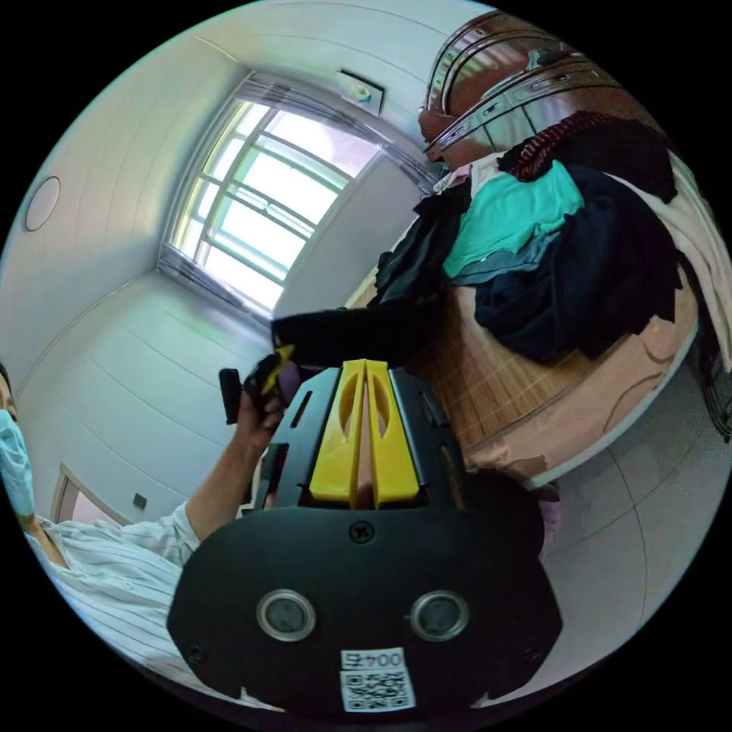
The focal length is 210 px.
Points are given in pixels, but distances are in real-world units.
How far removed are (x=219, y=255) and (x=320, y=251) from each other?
160.3 centimetres

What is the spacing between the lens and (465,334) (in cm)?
48.7

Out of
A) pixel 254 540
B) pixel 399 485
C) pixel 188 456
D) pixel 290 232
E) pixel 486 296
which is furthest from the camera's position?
pixel 290 232

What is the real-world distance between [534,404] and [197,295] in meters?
3.851

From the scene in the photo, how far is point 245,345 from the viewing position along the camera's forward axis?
8.807 ft

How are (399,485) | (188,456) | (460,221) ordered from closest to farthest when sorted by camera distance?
1. (399,485)
2. (460,221)
3. (188,456)

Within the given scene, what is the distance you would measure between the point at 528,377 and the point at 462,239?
24.70 inches

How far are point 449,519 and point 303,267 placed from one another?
2831mm

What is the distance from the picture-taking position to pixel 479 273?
52.1 centimetres

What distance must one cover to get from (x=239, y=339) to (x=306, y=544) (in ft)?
10.503

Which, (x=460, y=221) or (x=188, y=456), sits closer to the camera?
(x=460, y=221)

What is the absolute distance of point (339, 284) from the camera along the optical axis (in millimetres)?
2531

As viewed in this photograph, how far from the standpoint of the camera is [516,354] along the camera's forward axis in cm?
33.6

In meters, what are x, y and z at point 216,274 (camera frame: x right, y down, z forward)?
(-2.263, -1.461, 2.530)

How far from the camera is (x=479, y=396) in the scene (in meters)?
0.372

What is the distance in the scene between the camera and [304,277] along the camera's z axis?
98.10 inches

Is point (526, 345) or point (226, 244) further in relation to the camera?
point (226, 244)

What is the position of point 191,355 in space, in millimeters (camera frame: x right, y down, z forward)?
(-2104, -186, 2017)

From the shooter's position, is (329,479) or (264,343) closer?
(329,479)

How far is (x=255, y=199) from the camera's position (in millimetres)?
1843

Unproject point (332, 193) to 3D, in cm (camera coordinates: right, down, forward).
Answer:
(-39.2, -202.8, 190.7)

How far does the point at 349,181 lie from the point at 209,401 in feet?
9.270

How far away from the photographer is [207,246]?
7.309ft
